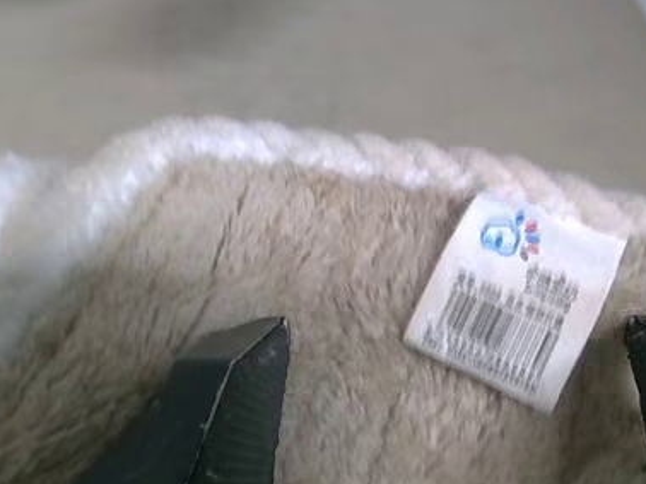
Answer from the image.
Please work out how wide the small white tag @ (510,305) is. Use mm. Something like 26 millimeters.
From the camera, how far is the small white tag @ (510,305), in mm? The small white tag @ (510,305) sits about 107 millimeters away.
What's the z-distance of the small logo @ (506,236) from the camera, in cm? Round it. Approximately 11 centimeters.
